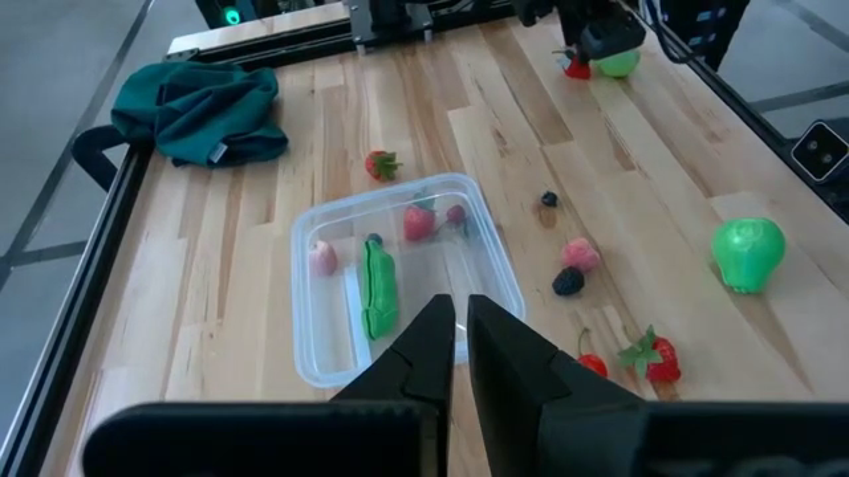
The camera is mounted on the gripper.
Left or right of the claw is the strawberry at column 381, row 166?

Left.

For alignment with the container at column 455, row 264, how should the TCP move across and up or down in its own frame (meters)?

It's 0.016m to the right and 0.109m down in the gripper's frame.

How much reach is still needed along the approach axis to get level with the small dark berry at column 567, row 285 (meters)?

0.244m more.

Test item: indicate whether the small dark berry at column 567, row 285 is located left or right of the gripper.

It's right for the small dark berry at column 567, row 285.

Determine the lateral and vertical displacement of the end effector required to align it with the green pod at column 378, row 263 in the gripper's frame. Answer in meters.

The in-plane displacement from the gripper axis to the green pod at column 378, row 263 amounts to 0.058m to the left and 0.102m down.

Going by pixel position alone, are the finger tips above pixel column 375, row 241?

No.

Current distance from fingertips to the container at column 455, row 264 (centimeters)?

My estimate: 31.5cm.

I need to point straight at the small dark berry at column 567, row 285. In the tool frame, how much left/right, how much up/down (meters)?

Shift 0.111m to the right and 0.108m down.

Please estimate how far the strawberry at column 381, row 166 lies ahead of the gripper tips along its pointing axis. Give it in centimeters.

I'd say 40.0cm.

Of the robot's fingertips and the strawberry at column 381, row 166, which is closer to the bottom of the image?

The robot's fingertips are nearer the bottom of the image than the strawberry at column 381, row 166.

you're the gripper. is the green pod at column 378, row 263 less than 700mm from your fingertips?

yes

